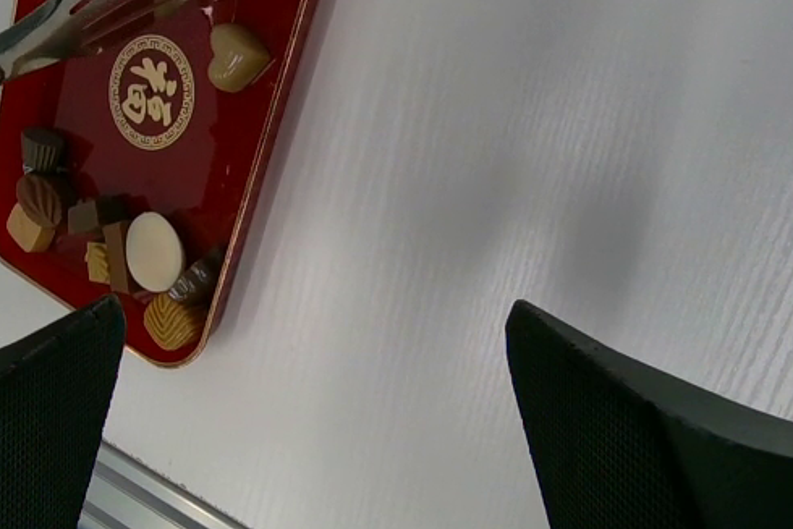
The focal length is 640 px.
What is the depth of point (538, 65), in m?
0.227
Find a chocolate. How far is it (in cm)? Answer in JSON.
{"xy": [195, 288], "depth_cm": 29.1}
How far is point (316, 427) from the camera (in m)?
0.292
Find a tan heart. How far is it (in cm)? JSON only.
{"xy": [241, 57], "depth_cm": 27.3}
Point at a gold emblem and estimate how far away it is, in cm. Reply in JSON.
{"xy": [151, 78], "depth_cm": 30.9}
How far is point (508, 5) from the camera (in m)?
0.229
